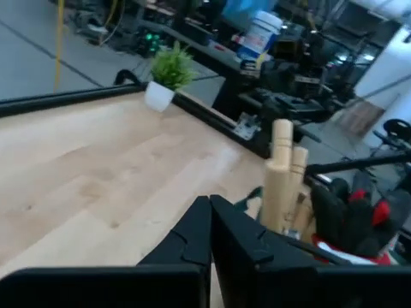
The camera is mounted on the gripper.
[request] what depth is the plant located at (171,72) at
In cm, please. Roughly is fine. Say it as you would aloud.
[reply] sixty-seven centimetres
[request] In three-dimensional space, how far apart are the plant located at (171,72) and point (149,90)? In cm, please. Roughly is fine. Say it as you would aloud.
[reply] seven centimetres
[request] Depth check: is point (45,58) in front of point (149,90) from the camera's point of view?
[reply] no
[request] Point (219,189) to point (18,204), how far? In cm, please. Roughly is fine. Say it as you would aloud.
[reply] thirty-four centimetres
